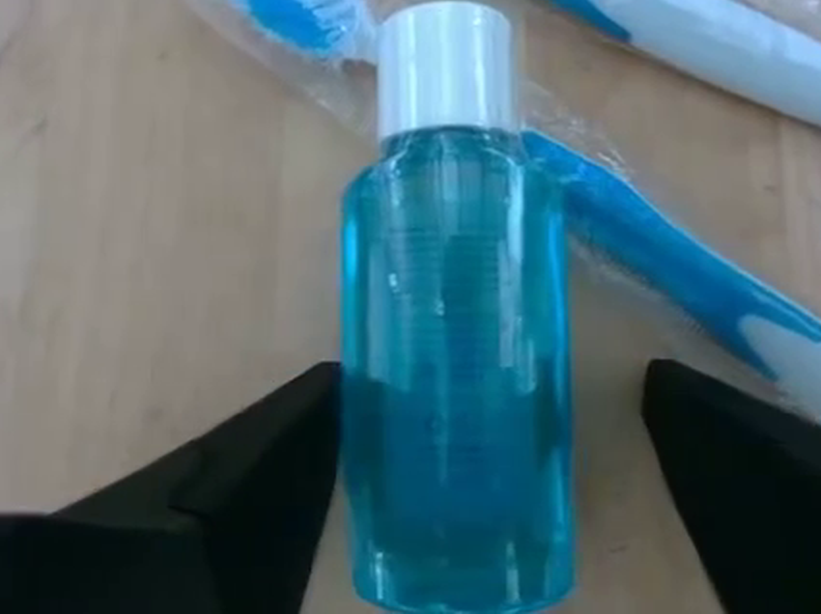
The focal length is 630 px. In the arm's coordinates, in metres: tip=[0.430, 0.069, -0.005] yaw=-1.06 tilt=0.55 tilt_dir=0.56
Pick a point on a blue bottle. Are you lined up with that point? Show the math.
Blue bottle: at (456, 342)
Spot straight below the gripper: (491, 381)
Offset right in the picture ~ -0.007 m
Offset up in the picture ~ 0.004 m
Picture right, in the arm's axes = (cos(yaw), sin(yaw)) = (cos(-1.06), sin(-1.06)) = (0.489, -0.872)
Picture up, in the arm's axes = (-sin(yaw), cos(yaw)) = (0.872, 0.489)
Move = offset right * picture right + offset up * picture up = -0.007 * (0.489, -0.872) + 0.004 * (0.872, 0.489) = (0.000, 0.008) m
Goal = tip + move = (0.430, 0.069) + (0.000, 0.008) = (0.430, 0.077) m
Length of the move = sqrt(0.000**2 + 0.008**2) = 0.008 m
Lined up (within 0.02 m)? 0.008 < 0.02, so yes
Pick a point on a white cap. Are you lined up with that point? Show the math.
White cap: at (449, 45)
Spot straight below the gripper: (491, 381)
Offset right in the picture ~ -0.008 m
Offset up in the picture ~ 0.046 m
Picture right, in the arm's axes = (cos(yaw), sin(yaw)) = (cos(-1.06), sin(-1.06)) = (0.489, -0.872)
Picture up, in the arm's axes = (-sin(yaw), cos(yaw)) = (0.872, 0.489)
Move = offset right * picture right + offset up * picture up = -0.008 * (0.489, -0.872) + 0.046 * (0.872, 0.489) = (0.036, 0.029) m
Goal = tip + move = (0.430, 0.069) + (0.036, 0.029) = (0.466, 0.098) m
Length of the move = sqrt(0.036**2 + 0.029**2) = 0.046 m
Lined up (within 0.02 m)? 0.046 >= 0.02, so no
